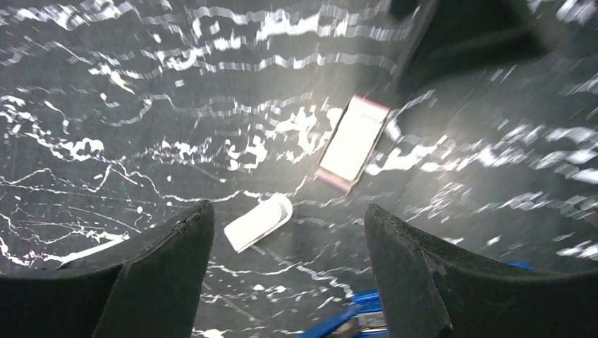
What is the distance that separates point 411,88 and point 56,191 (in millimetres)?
401

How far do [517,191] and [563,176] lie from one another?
1.46 inches

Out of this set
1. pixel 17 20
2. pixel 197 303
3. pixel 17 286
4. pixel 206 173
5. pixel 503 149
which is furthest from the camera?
pixel 17 20

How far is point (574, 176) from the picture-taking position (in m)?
0.252

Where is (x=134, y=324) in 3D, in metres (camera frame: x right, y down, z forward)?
(-0.039, 0.037, 0.074)

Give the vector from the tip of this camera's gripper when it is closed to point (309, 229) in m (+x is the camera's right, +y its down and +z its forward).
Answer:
(0.017, 0.038, 0.143)

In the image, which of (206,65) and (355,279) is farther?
(206,65)

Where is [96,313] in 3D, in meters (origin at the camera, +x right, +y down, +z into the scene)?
(-0.039, 0.028, 0.060)

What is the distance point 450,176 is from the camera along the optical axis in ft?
0.887

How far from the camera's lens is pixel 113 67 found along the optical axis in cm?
34.1

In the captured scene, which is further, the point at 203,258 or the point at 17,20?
the point at 17,20

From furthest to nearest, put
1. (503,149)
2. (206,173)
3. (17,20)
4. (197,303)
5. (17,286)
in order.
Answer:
(17,20)
(206,173)
(503,149)
(197,303)
(17,286)

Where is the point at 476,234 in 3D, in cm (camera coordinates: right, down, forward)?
(16.0, 5.4, 26.4)

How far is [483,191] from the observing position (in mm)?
265

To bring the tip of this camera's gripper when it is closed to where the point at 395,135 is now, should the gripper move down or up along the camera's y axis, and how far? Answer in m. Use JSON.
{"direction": "up", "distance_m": 0.051}

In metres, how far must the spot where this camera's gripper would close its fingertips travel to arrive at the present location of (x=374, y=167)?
0.156

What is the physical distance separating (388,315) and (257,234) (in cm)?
16.7

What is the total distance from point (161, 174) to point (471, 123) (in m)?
0.307

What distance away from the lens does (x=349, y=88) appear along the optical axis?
29.0cm

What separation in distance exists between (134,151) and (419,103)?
0.973ft

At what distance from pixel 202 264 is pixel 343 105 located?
0.210 metres

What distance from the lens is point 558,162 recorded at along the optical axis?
255 millimetres

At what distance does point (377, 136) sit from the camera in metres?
0.279

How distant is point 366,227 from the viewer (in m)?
0.144

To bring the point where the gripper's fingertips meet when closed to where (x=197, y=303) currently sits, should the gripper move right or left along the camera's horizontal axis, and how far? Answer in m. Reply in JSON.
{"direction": "left", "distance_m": 0.037}

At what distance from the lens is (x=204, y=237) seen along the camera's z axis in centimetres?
13.0

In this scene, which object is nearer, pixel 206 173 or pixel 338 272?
pixel 338 272
